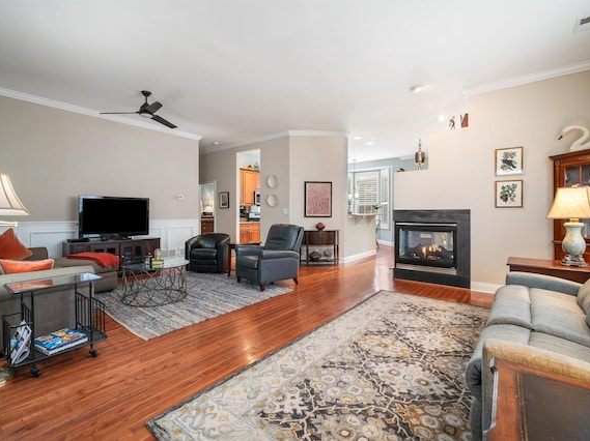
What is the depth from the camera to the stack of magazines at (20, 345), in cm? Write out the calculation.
Edge pixels: (22, 320), (17, 364)
Physical span across the line of sight ≈ 30.1 cm
Span in pixels = sqrt((22 - 17)^2 + (364 - 320)^2) = 44 px
Focal length ≈ 290 px
Depth = focal length * physical span / span in pixels = 290 * 30.1 / 44 = 198.4 cm
